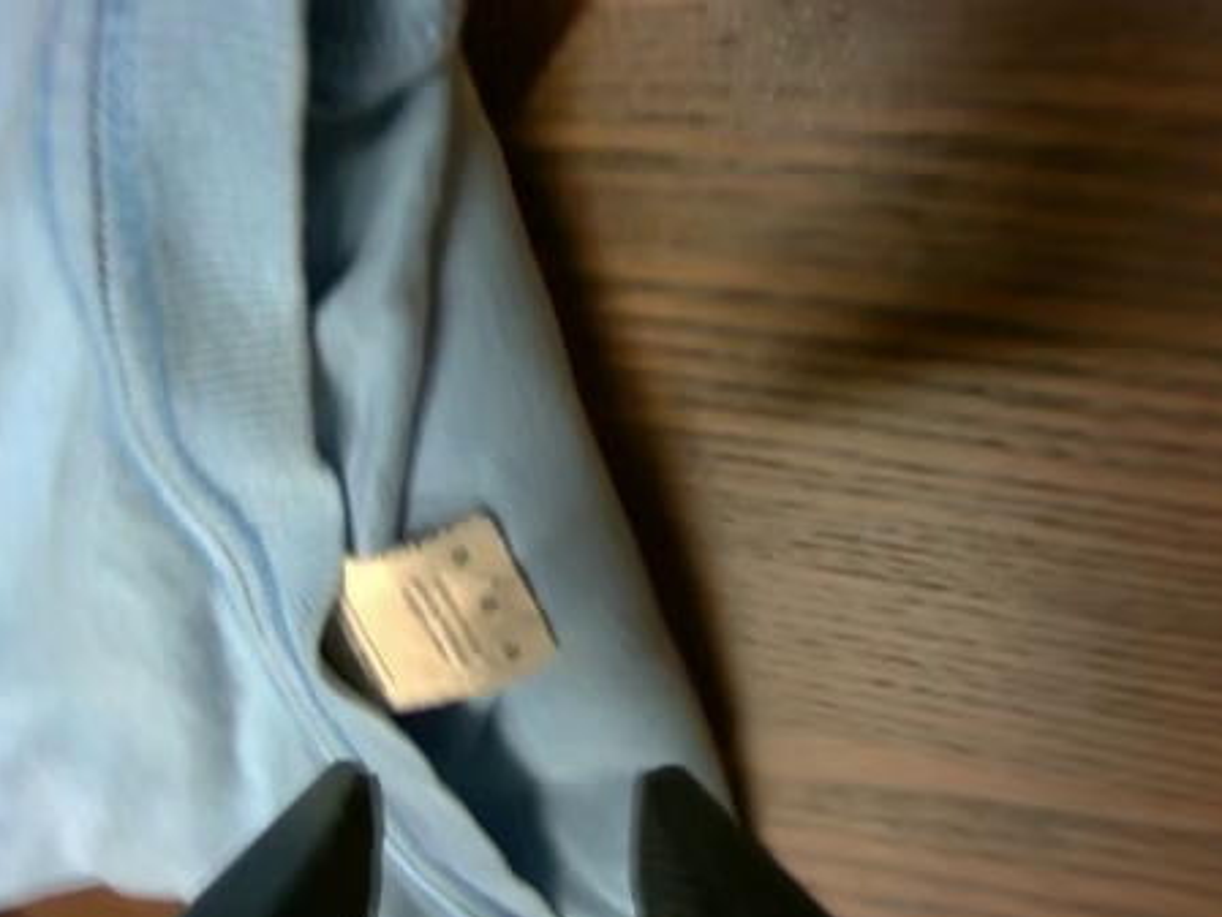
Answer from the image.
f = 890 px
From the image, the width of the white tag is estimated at 0.028 m.
